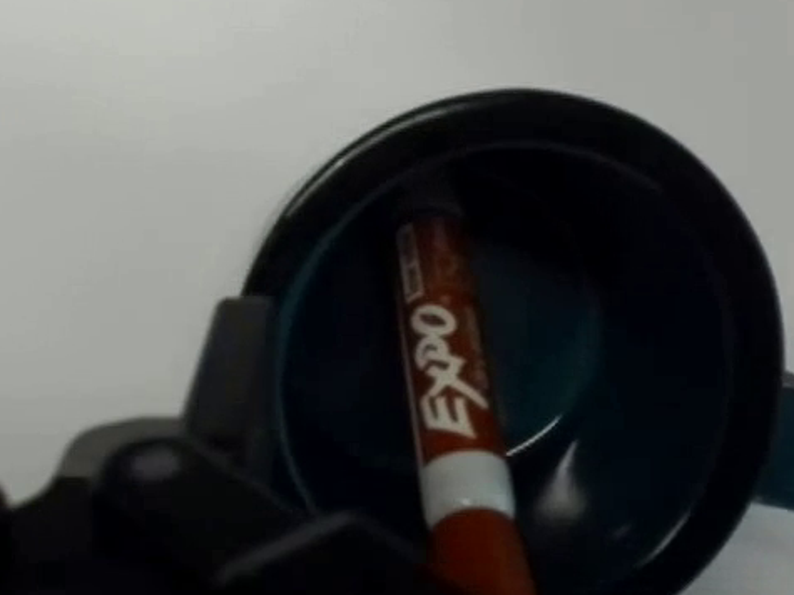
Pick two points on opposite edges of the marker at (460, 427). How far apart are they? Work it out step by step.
Actual span ≈ 1.6 cm
Opposite edges: (414, 438), (497, 420)
Span in pixels = √((497 − 414)² + (438 − 420)²) = 85 px
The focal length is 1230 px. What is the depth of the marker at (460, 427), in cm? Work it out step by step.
Distance = focal length × actual span ÷ span in pixels = 1230 × 1.6 ÷ 85 = 23.2 cm
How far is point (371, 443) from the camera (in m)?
0.256
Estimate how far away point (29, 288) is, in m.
0.300
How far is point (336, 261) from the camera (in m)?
0.271
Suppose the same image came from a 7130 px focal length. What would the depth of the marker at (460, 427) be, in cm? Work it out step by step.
Distance = focal length × actual span ÷ span in pixels = 7130 × 1.6 ÷ 85 = 134.2 cm
